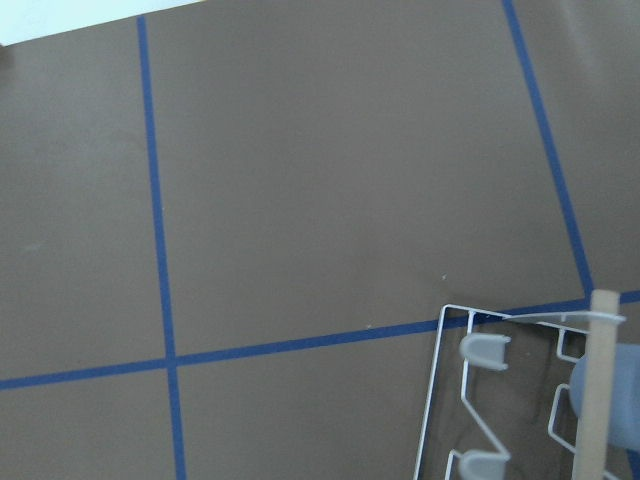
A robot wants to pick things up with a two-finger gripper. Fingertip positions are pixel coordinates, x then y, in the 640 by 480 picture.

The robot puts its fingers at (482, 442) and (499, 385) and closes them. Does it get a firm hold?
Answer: No

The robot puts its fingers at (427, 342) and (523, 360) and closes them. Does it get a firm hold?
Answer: Yes

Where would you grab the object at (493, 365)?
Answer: [[475, 381], [476, 317]]

